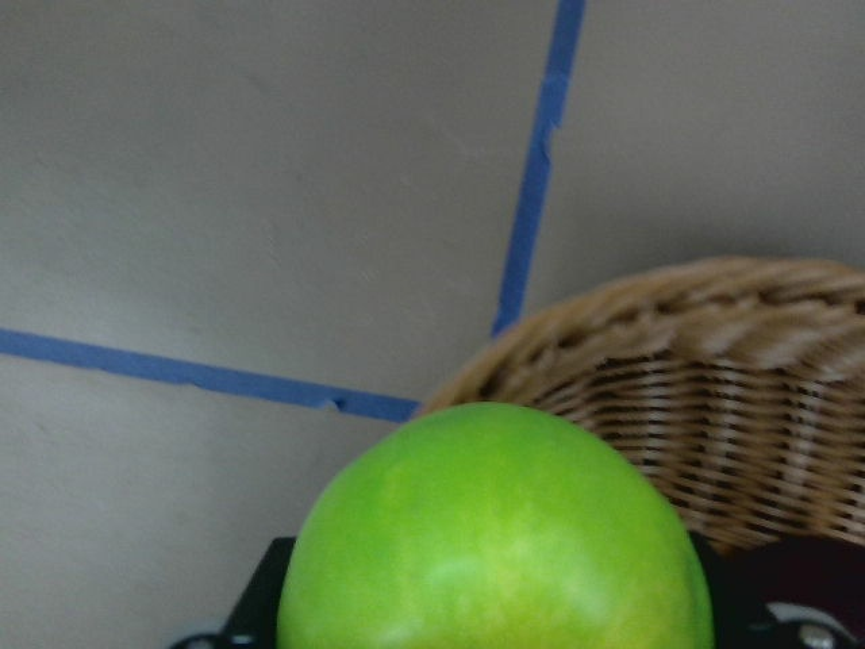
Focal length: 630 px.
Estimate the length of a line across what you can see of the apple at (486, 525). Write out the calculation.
Physical span ≈ 8.7 cm
Edges: (304, 525), (681, 525)
Span in the image = 681 - 304 = 377 px
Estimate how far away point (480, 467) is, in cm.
13.8
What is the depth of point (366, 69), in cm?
23.0
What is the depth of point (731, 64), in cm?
23.3
